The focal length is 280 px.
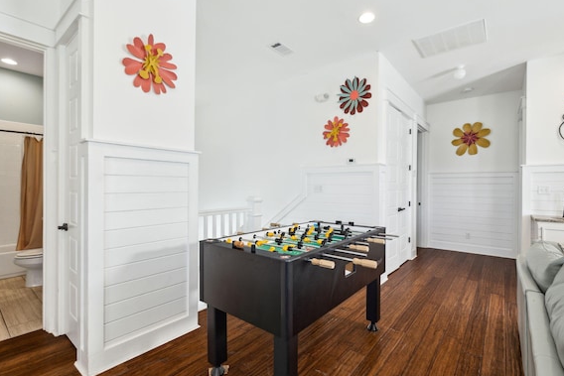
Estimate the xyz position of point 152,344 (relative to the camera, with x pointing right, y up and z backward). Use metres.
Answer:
(-0.93, -1.13, -2.02)

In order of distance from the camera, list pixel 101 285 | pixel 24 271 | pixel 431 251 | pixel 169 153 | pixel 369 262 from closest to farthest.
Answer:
pixel 369 262
pixel 101 285
pixel 169 153
pixel 24 271
pixel 431 251

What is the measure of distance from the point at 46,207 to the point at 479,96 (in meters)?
5.98

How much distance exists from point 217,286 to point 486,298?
9.43ft

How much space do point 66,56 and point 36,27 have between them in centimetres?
27

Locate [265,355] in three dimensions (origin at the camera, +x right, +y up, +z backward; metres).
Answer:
(-0.11, -1.17, -1.94)

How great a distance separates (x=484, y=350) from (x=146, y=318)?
8.00ft

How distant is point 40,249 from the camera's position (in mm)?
3477

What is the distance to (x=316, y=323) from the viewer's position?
7.83ft

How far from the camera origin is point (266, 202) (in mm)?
4408

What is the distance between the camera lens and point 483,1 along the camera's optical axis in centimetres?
231

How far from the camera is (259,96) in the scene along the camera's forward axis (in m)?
4.57

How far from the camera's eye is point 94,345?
5.75 feet

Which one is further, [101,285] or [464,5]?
[464,5]

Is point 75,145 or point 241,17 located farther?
point 241,17

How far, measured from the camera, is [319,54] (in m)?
3.32

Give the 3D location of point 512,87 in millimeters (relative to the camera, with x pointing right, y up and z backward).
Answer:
(3624, 1572, -4243)

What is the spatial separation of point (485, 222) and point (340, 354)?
4108mm

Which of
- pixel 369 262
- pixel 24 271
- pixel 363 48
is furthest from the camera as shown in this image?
pixel 24 271

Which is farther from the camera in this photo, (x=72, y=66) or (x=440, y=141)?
(x=440, y=141)

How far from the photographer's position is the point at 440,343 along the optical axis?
2.05m

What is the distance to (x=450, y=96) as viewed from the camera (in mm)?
4685

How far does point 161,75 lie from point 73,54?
0.58m
